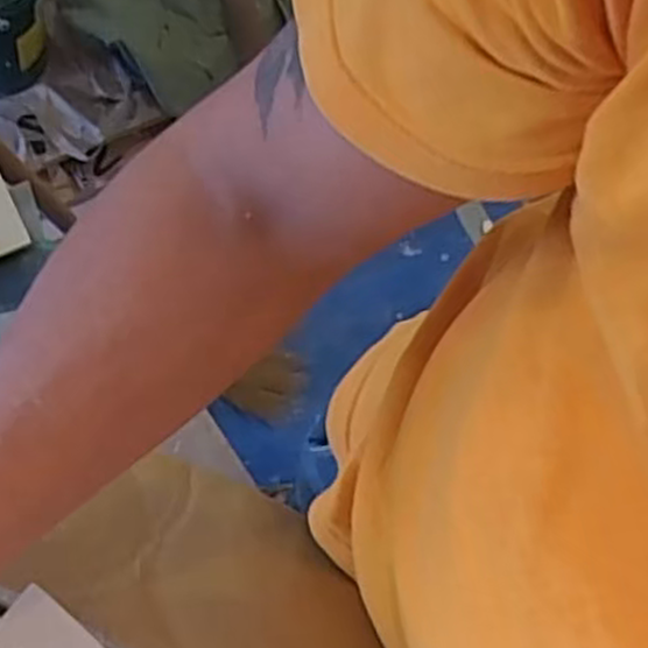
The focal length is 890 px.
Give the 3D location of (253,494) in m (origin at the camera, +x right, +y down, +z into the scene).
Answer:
(-0.049, 0.118, 0.611)

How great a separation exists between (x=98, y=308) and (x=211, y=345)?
0.050 m

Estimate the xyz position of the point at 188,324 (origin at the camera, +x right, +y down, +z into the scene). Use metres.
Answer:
(-0.056, 0.000, 0.359)

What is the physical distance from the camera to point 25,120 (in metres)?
1.295

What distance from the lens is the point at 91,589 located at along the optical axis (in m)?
0.497

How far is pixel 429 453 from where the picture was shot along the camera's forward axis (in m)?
0.396

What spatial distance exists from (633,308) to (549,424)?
98 millimetres

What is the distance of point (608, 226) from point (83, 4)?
1165 mm

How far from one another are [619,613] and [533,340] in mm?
104

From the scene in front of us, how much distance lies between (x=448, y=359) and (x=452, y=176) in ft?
0.456

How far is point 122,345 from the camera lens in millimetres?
352

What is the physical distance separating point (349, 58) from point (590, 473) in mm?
154

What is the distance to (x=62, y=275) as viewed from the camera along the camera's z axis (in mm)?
359

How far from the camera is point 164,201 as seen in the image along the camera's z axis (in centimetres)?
35.1

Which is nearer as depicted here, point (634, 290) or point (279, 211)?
point (634, 290)

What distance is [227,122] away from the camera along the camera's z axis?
34.2 cm

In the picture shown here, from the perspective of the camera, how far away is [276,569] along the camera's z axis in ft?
1.859

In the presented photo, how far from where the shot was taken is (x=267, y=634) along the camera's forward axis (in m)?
0.522

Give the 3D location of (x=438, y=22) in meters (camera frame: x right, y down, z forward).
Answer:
(0.028, -0.076, 0.241)
